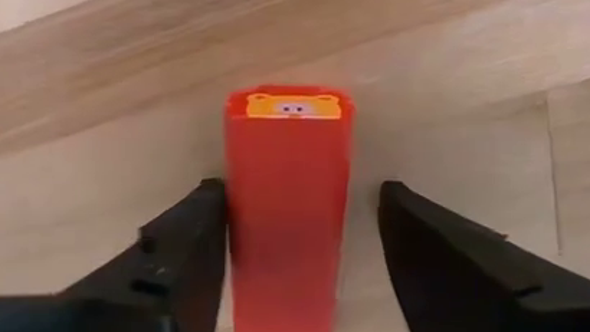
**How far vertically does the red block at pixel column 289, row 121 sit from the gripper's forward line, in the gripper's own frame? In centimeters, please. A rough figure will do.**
up: 3 cm

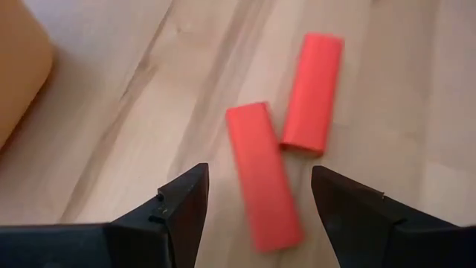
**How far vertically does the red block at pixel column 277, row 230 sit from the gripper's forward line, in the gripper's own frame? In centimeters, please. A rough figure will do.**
down: 3 cm

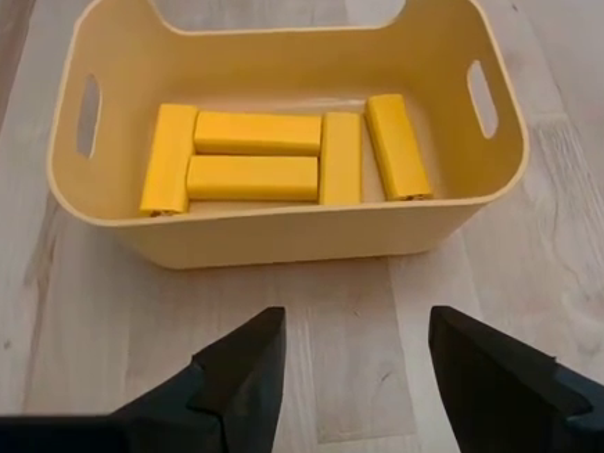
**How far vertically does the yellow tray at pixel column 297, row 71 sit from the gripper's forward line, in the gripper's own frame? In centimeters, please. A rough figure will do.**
up: 6 cm

